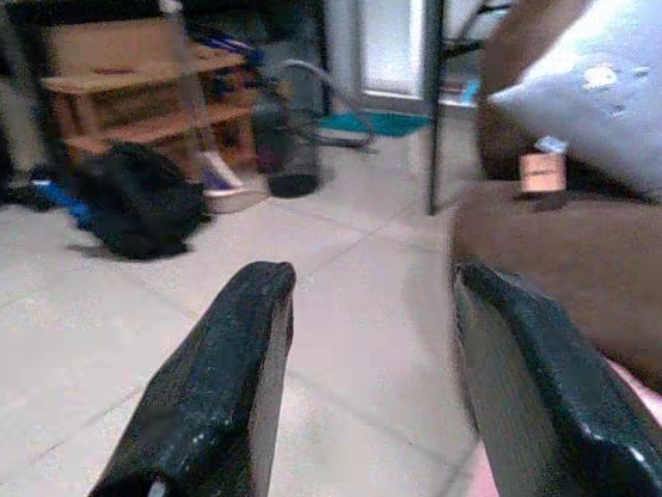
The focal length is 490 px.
Give the depth of pixel [37, 412] relative to the camera. Measure in inches.

Around 35.7 inches

How far is pixel [594, 47] from me, looking through this camera, in inches?

Around 22.8 inches

Find the real distance, not the image one, between pixel [564, 31] and pixel [37, 412]. Measure in inches.

Around 43.1 inches

Please report the distance between the lens and pixel [492, 124]. Measure in inches.

Around 29.1 inches

Depth reading at pixel [604, 81], in inches?

Around 22.1 inches

Which one is less deep in the scene, pixel [641, 176] or pixel [326, 446]?

Pixel [641, 176]

What is the depth value of pixel [564, 31], in inches?

Around 27.1 inches

Let me check the distance from pixel [604, 81] to pixel [641, 176]. Measure in inches.

Around 4.8 inches

